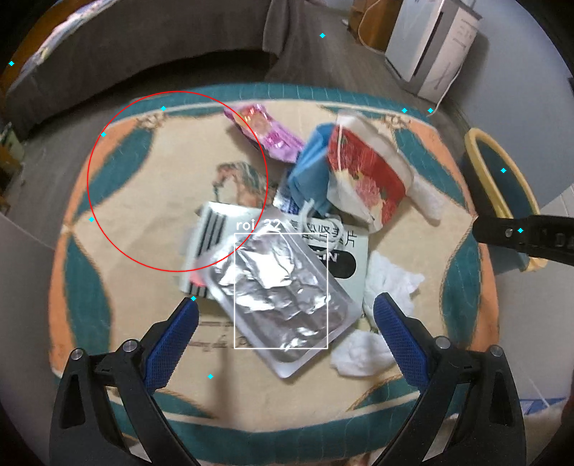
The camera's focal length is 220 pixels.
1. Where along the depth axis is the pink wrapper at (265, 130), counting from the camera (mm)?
197 millimetres
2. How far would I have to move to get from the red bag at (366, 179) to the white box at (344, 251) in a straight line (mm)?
60 millimetres
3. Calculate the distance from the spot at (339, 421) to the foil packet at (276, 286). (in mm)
119 millimetres
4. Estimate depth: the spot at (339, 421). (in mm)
120 millimetres
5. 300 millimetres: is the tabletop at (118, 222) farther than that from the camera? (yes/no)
no
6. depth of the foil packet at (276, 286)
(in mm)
131 millimetres
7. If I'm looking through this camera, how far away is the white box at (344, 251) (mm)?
154 millimetres
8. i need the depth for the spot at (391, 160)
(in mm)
164 millimetres
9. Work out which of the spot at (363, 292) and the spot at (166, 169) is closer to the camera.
the spot at (363, 292)
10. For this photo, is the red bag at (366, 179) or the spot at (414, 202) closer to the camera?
the red bag at (366, 179)
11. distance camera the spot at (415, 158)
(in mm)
226 millimetres
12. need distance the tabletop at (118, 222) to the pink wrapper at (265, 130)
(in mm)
171 millimetres
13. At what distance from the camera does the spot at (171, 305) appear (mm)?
150 millimetres
